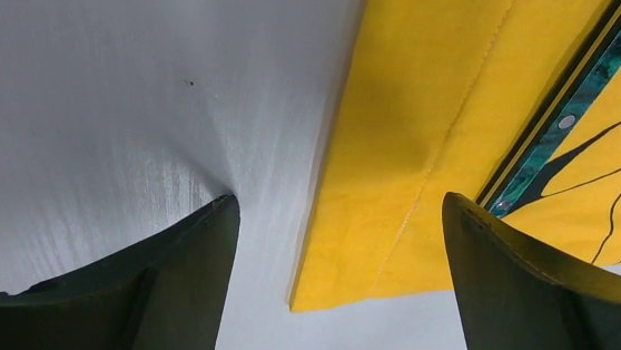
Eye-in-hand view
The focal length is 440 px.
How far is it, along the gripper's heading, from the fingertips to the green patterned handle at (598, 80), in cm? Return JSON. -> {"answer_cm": 2.5}
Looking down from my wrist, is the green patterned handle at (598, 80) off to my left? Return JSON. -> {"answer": false}
